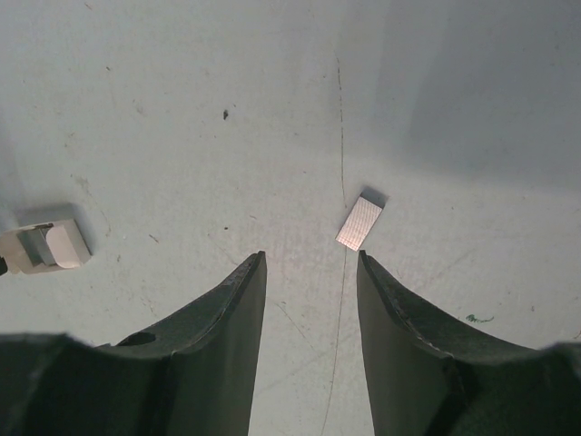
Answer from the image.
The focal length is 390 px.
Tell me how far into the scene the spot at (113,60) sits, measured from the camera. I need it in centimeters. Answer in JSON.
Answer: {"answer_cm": 20.7}
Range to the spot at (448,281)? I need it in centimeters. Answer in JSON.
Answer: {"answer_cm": 18.2}
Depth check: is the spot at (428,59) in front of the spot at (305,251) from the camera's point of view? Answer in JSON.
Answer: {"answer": true}
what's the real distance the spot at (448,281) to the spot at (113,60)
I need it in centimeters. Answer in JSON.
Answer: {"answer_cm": 20.3}
